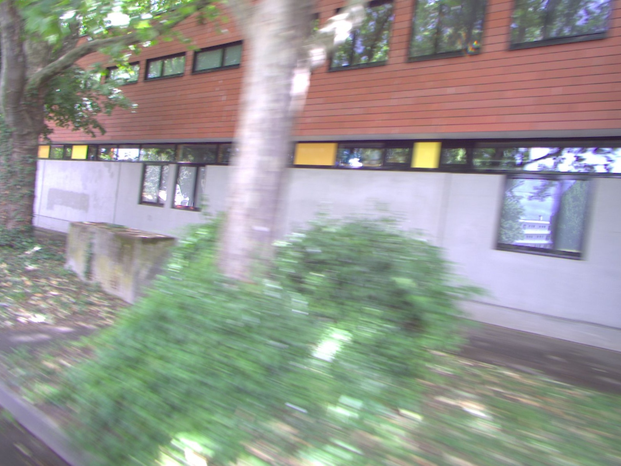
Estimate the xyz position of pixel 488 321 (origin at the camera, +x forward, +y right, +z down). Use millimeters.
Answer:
(7922, 3750, 1799)

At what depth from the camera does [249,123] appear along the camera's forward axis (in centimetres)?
335

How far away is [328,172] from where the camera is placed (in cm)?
1034

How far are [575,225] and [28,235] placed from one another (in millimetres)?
10749

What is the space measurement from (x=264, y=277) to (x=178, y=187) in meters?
11.5

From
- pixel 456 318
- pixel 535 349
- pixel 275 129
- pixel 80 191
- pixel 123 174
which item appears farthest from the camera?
pixel 80 191

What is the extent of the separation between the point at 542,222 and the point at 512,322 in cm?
204

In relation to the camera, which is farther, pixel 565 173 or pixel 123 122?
pixel 123 122

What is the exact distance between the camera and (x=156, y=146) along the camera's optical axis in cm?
1509

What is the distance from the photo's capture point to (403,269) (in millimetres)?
3383

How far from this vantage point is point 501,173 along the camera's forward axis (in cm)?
804

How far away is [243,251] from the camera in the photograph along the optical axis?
329 centimetres

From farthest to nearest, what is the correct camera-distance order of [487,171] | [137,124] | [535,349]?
[137,124] → [487,171] → [535,349]

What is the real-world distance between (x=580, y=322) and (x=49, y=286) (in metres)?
9.39

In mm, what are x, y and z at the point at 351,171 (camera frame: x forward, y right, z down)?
(9912, 1075, -1531)

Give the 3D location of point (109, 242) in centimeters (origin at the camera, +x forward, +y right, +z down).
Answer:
(618, -320, 15)

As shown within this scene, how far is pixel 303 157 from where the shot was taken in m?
10.7

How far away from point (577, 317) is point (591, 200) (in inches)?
84.1

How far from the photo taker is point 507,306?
7735 mm

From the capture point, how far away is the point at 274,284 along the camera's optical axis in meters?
3.09

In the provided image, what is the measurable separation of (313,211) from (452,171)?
147 inches

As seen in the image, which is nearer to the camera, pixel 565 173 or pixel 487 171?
pixel 565 173

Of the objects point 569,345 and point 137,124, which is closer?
point 569,345
